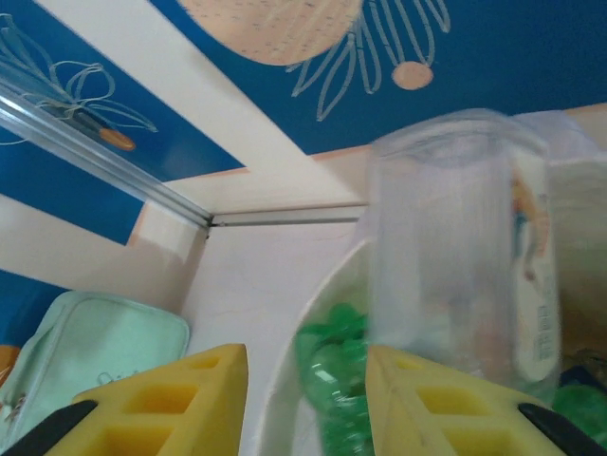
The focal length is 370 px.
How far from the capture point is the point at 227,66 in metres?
0.400

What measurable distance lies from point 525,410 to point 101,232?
762mm

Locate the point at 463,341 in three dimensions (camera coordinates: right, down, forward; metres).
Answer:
(0.050, 0.035, 0.114)

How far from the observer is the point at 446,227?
12.7 cm

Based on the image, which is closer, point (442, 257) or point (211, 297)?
point (442, 257)

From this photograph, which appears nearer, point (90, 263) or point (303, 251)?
point (303, 251)

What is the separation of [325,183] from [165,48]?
0.293 meters

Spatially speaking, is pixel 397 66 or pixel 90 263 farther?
pixel 90 263

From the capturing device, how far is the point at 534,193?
4.89 inches

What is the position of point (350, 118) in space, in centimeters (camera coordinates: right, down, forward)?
(5.6, -12.6, 42.9)

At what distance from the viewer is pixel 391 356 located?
8.2 centimetres

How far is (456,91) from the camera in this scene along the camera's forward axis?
35.3cm

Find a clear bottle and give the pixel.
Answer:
[446, 257]

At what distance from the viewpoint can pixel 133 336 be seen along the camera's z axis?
61.0 centimetres

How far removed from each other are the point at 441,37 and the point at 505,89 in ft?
0.273

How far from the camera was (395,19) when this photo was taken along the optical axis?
30.1cm

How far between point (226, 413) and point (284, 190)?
0.590 metres

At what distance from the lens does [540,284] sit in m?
0.121
